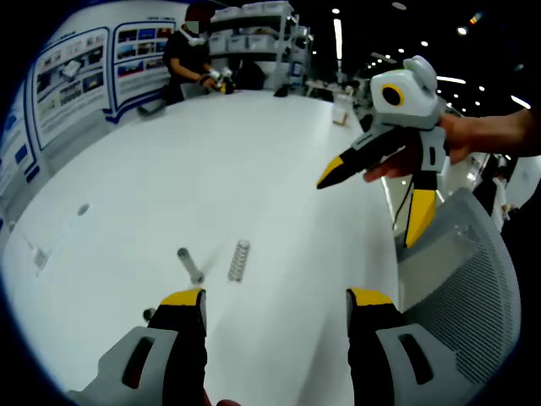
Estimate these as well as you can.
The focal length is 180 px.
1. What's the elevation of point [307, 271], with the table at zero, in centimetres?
0.0 cm.
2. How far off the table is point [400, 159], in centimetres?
13.2 cm.
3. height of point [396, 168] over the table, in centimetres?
12.1 cm.
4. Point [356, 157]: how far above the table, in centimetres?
11.5 cm.
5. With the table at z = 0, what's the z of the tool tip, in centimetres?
7.4 cm.
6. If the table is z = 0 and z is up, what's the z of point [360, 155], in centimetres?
11.9 cm.
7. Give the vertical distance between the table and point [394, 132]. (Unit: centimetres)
16.1 cm.
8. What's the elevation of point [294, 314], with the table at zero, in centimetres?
0.0 cm.
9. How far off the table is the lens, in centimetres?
19.6 cm.
